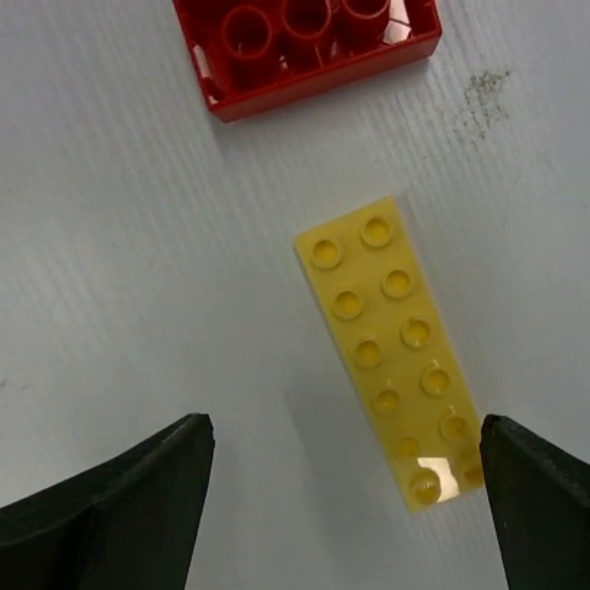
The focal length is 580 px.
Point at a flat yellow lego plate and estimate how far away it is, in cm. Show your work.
Position in the image: (395, 353)
Edges: (342, 217), (454, 497)
Apparent span = sqrt((454 - 342)^2 + (497 - 217)^2) = 302 px
Real span ≈ 9.4 cm
Depth = focal length * real span / apparent span = 580 * 9.4 / 302 = 18.1 cm
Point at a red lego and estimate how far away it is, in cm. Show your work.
Position in the image: (305, 44)
Edges: (192, 61), (414, 61)
Apparent span = 414 - 192 = 222 px
Real span ≈ 6.0 cm
Depth = focal length * real span / apparent span = 580 * 6.0 / 222 = 15.7 cm
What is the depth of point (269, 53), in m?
0.147
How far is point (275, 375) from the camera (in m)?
0.185
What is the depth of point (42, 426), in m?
0.189
